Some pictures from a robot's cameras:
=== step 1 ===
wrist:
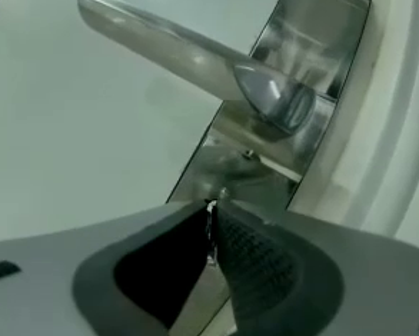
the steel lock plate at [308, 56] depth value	12.4 centimeters
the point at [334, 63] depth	12.0 centimeters
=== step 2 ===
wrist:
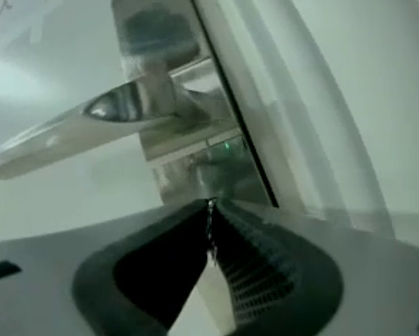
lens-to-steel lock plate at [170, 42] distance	13.4 centimeters
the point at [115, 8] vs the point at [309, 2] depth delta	6.0 centimeters
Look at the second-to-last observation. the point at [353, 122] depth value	12.0 centimeters
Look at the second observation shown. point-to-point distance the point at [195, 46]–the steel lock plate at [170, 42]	2.0 centimeters
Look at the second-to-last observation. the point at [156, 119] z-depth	14.9 centimeters
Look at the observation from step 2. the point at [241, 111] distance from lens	12.7 centimeters
